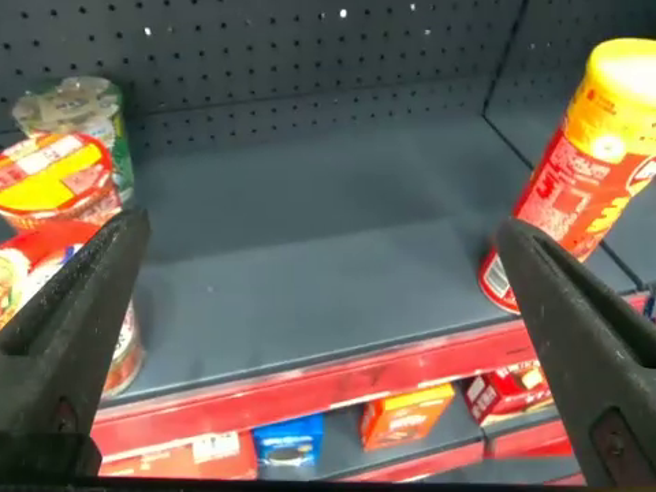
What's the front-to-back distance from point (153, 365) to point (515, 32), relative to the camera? Around 8.2 inches.
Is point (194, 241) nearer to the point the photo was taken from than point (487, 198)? Yes.
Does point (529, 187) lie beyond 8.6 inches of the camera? Yes.
